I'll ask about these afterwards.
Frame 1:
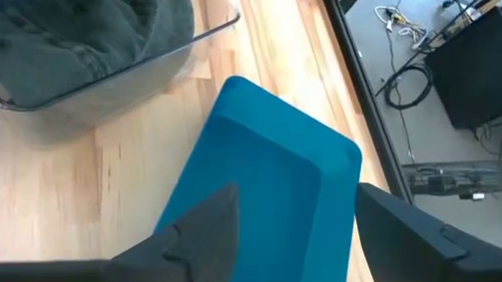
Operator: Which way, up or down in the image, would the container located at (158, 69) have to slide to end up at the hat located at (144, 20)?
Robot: Up.
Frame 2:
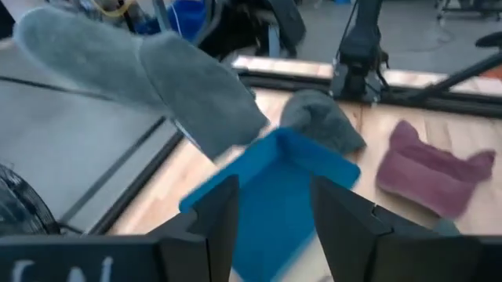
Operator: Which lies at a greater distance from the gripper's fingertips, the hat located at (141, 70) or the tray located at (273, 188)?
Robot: The tray.
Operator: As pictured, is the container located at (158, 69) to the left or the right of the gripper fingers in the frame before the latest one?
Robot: Left.
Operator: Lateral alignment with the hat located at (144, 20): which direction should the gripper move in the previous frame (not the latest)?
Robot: Left.
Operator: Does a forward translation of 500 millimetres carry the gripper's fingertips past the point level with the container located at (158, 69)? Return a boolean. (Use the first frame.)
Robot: True
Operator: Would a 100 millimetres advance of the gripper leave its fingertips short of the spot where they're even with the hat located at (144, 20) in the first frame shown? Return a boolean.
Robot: True
